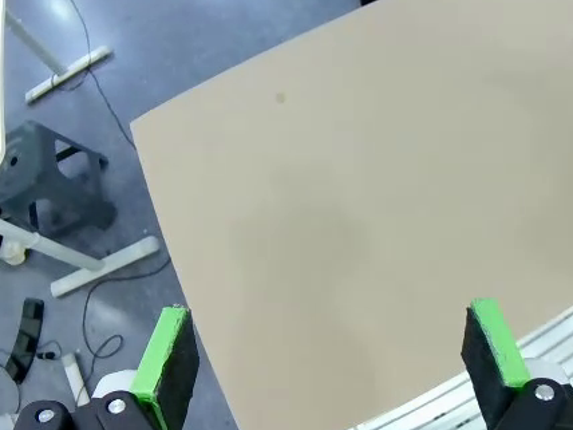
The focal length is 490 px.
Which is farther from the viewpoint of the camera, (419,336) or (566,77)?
(566,77)

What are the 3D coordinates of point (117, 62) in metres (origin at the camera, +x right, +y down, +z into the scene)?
(-0.799, -0.694, 2.096)

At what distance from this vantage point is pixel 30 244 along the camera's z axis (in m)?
1.37

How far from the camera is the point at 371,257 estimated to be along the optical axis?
0.67 meters

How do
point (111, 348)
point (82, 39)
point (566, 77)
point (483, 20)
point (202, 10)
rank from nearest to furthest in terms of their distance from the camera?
point (566, 77)
point (483, 20)
point (111, 348)
point (202, 10)
point (82, 39)

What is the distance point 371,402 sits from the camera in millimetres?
607

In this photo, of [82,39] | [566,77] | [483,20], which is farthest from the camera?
[82,39]

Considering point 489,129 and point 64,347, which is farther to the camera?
point 64,347

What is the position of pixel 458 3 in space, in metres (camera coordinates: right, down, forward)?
(0.300, -0.373, 0.763)

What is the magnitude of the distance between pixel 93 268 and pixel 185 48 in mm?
1010

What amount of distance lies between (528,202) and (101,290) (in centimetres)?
159.1

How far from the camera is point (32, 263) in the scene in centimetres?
188.8

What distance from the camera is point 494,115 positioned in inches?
27.05

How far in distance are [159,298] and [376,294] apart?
123.6 centimetres

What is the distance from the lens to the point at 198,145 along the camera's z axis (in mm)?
784

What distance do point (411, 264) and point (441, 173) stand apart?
0.465 ft

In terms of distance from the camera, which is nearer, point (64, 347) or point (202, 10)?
point (64, 347)

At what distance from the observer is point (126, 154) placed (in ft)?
6.30

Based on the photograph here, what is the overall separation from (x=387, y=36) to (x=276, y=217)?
0.36 metres

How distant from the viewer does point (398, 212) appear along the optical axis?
0.68m

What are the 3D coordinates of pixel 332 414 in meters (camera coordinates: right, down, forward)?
(0.057, 0.268, 0.613)

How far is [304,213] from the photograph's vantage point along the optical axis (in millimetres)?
709

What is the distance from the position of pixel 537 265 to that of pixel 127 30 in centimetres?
213.3
